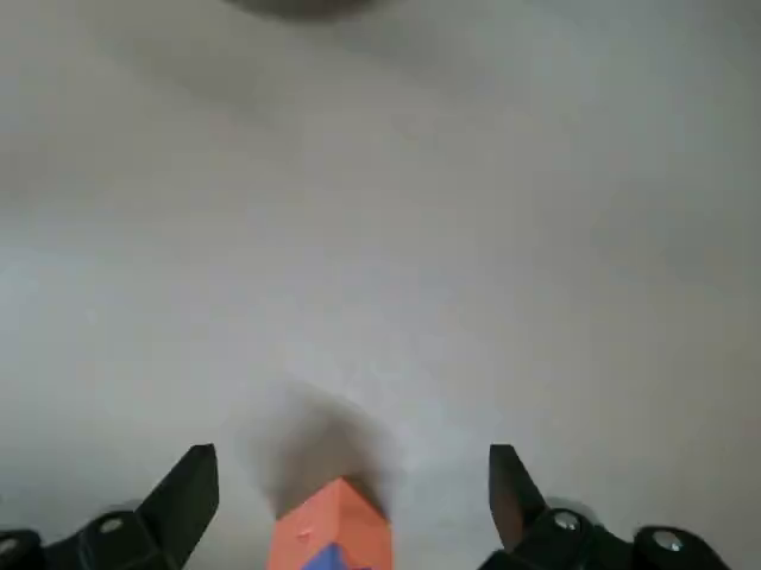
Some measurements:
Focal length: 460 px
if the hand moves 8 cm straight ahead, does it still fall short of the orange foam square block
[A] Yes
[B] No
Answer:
A
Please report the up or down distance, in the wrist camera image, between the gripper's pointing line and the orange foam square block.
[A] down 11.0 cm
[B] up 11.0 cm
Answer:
A
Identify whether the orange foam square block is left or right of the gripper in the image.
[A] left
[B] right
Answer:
A
